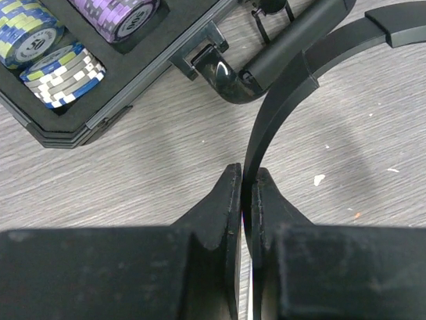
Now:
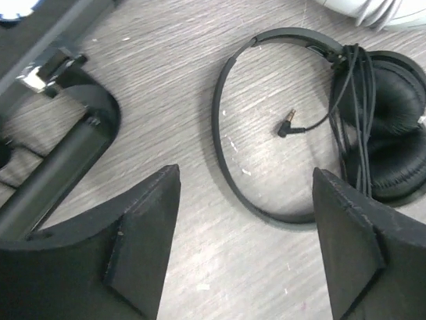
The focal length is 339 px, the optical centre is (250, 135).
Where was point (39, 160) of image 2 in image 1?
[288, 21]
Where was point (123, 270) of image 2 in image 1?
on the gripper
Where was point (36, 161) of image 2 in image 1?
[287, 21]
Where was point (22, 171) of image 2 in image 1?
[272, 28]
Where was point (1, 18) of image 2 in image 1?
out of view
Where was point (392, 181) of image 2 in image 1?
out of view
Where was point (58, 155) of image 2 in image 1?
[310, 15]
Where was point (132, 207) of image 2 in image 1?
on the gripper
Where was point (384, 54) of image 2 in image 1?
out of view
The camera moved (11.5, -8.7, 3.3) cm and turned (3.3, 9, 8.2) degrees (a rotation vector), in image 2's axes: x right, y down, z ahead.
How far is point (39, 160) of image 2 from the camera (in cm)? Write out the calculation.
Match in image 1: (288, 21)
Lens distortion: small
With the camera's turn undone = (288, 21) rotated by (-3.3, -9, -8.2) degrees = (220, 42)
Shift in x = 220 - 39 = 181 px
Pixels from centre = 220 - 250 = -30 px
Depth = (focal length * move right - pixels from centre * move ahead) / shift = (339 * 11.5 - (-30) * 3.3) / 181 = (3898.5 - (-99)) / 181 = 3997.5 / 181 = 22.1 cm
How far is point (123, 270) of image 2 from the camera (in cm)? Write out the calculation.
Match in image 1: it moves with the camera, so can't triangulate
Depth ≈ 8.5 cm
